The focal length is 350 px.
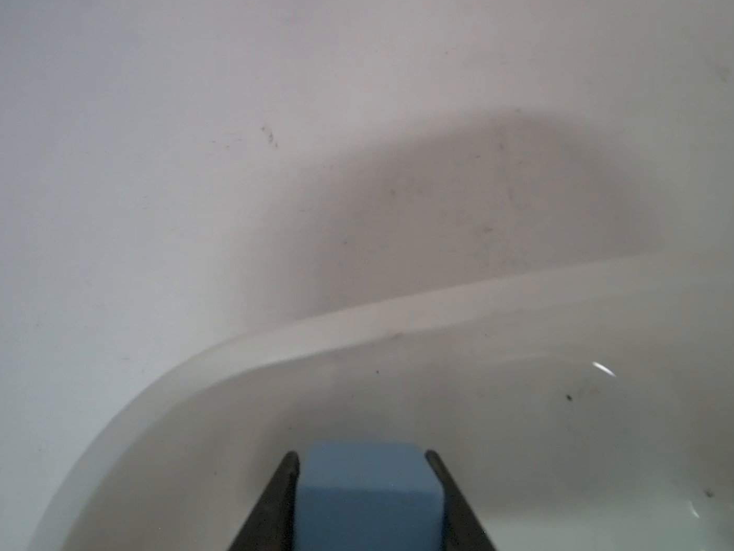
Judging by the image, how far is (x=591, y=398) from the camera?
4.62 inches

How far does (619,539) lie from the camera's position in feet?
0.36

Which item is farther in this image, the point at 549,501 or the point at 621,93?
the point at 621,93

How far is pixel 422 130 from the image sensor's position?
0.441ft

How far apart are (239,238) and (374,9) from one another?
0.10 meters

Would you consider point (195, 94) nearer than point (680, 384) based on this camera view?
No

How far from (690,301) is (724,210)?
34 millimetres

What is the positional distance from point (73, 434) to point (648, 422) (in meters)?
0.19

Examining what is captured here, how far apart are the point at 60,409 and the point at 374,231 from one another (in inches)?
4.91

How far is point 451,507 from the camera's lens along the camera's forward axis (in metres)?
0.07

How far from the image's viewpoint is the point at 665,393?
0.12 metres

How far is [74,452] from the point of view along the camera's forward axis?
11.9 cm

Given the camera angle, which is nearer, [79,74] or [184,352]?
[184,352]

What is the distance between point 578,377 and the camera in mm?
119

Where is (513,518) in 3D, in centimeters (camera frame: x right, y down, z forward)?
(4.6, 7.1, 11.2)

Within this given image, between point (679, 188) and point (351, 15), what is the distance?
0.14 meters

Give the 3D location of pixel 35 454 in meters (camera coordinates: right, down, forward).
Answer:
(-0.113, 0.057, 0.119)

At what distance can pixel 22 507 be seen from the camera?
0.383 ft

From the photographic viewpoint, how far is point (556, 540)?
11.1cm

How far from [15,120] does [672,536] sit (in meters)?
0.28

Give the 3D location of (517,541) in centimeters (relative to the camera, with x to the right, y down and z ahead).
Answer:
(4.6, 7.7, 11.1)
